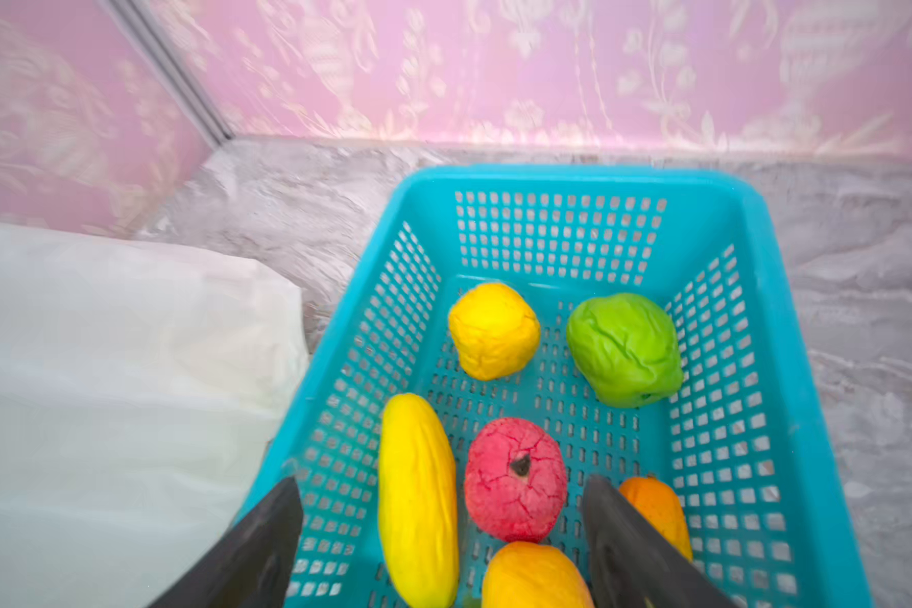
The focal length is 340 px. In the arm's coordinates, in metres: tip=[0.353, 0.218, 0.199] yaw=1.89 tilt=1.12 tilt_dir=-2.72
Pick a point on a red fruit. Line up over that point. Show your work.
Red fruit: pixel (515, 478)
Going straight down, the gripper lands at: (489, 542)
Error right in the image ≈ 0.023 m
Error up in the image ≈ 0.025 m
Image right, in the arm's axes = (cos(yaw), sin(yaw)) = (cos(1.89), sin(1.89)) = (-0.314, 0.949)
Image up, in the arm's axes = (-sin(yaw), cos(yaw)) = (-0.949, -0.314)
Move = error right × image right + error up × image up = 0.023 × (-0.314, 0.949) + 0.025 × (-0.949, -0.314) = (-0.031, 0.014) m
New position = tip + move = (0.353, 0.218) + (-0.031, 0.014) = (0.322, 0.232) m
Length of the move = √((-0.031)² + 0.014²) = 0.034 m
Lined up to begin with (within 0.02 m)? 0.034 ≥ 0.02, so no
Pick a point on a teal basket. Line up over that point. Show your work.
Teal basket: pixel (581, 175)
Going straight down, the gripper lands at: (489, 542)
Error right in the image ≈ 0.101 m
Error up in the image ≈ 0.212 m
Image right, in the arm's axes = (cos(yaw), sin(yaw)) = (cos(1.89), sin(1.89)) = (-0.314, 0.949)
Image up, in the arm's axes = (-sin(yaw), cos(yaw)) = (-0.949, -0.314)
Move = error right × image right + error up × image up = 0.101 × (-0.314, 0.949) + 0.212 × (-0.949, -0.314) = (-0.233, 0.029) m
New position = tip + move = (0.353, 0.218) + (-0.233, 0.029) = (0.120, 0.247) m
Length of the move = √((-0.233)² + 0.029²) = 0.235 m
Lined up to begin with (within 0.02 m)? 0.235 ≥ 0.02, so no
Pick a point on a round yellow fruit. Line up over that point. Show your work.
Round yellow fruit: pixel (495, 331)
Going straight down, the gripper lands at: (489, 542)
Error right in the image ≈ 0.022 m
Error up in the image ≈ 0.116 m
Image right, in the arm's axes = (cos(yaw), sin(yaw)) = (cos(1.89), sin(1.89)) = (-0.314, 0.949)
Image up, in the arm's axes = (-sin(yaw), cos(yaw)) = (-0.949, -0.314)
Move = error right × image right + error up × image up = 0.022 × (-0.314, 0.949) + 0.116 × (-0.949, -0.314) = (-0.117, -0.016) m
New position = tip + move = (0.353, 0.218) + (-0.117, -0.016) = (0.236, 0.202) m
Length of the move = √((-0.117)² + (-0.016)²) = 0.118 m
Lined up to begin with (within 0.02 m)? 0.118 ≥ 0.02, so no
